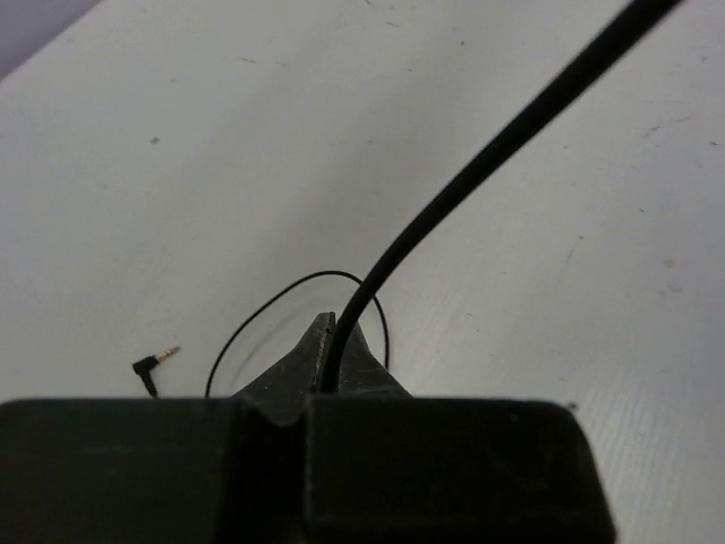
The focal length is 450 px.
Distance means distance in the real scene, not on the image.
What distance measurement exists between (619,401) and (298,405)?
0.209 meters

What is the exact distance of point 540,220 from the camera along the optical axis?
0.908 ft

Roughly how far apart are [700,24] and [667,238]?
0.670 feet

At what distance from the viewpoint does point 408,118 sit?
0.332m

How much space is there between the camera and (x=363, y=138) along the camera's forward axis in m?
0.327

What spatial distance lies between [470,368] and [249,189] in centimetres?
19.4

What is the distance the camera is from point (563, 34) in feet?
1.158

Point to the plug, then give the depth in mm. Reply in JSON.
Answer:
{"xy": [147, 365], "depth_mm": 264}

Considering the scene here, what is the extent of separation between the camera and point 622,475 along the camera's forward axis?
0.208m

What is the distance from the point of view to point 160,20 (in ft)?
1.423

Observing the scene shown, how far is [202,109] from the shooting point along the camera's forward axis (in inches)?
14.37

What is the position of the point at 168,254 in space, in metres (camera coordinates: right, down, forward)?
(-0.126, -0.015, 0.301)

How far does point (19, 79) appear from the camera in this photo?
1.367 feet

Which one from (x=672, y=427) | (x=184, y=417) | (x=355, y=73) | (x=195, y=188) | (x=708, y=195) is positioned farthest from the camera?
(x=355, y=73)

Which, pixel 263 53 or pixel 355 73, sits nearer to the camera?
pixel 355 73

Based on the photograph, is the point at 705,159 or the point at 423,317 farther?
the point at 705,159

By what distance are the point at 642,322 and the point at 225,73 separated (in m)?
0.365

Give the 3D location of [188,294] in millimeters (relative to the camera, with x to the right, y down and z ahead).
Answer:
(-106, 11, 284)
